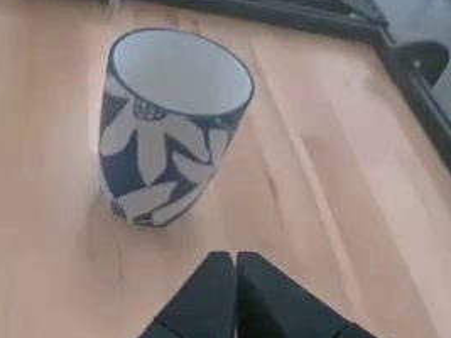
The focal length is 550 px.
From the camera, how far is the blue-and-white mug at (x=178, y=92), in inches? 13.5 inches
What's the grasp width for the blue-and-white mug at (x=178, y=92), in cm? 7.8 centimeters
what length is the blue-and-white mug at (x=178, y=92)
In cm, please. 12.3 centimeters
